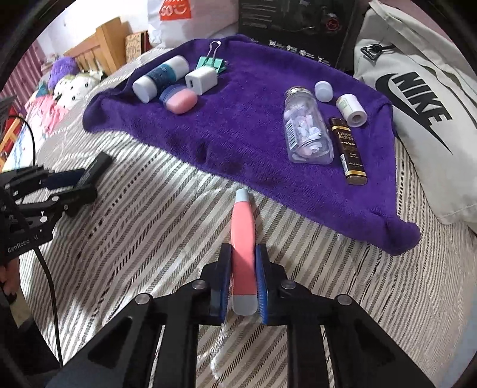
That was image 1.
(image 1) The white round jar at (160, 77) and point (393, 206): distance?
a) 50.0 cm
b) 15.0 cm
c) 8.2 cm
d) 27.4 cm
d
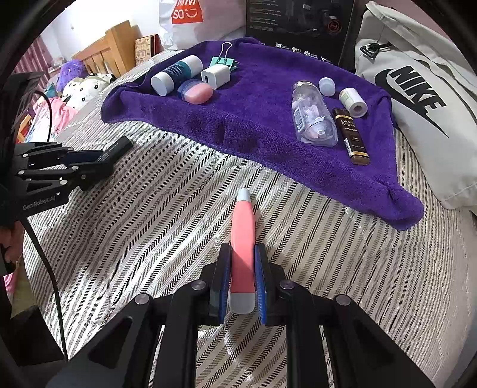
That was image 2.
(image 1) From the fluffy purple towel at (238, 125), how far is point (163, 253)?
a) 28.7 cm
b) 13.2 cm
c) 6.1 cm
b
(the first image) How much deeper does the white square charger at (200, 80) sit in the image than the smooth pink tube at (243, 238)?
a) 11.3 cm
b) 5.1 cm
b
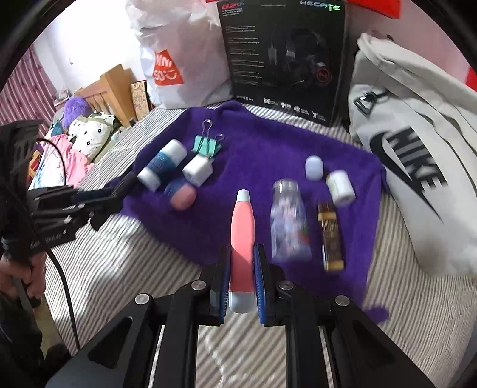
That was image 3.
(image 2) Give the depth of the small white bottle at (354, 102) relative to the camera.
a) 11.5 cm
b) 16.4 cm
b
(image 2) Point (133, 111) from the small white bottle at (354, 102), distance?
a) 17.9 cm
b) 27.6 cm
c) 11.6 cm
b
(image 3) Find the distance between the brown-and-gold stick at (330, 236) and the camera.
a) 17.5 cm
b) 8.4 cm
a
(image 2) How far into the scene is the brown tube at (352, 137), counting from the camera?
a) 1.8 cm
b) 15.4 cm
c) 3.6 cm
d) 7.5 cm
b
